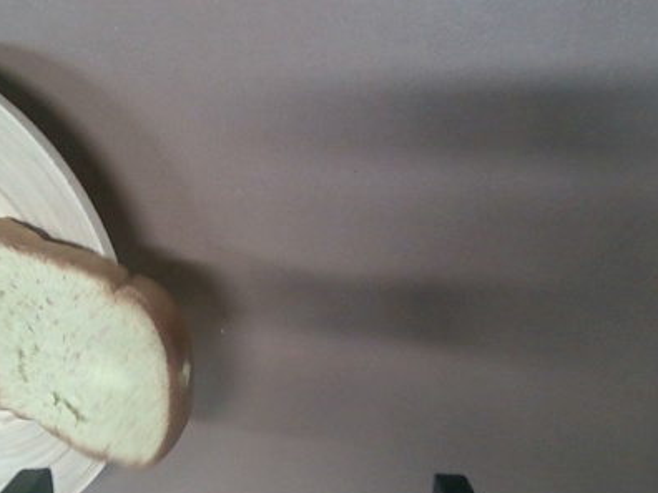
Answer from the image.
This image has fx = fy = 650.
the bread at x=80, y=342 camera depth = 0.32m.
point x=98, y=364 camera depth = 0.31m.
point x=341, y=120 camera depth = 0.30m.
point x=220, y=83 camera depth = 0.31m.
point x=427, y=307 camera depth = 0.31m.
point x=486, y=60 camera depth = 0.27m.
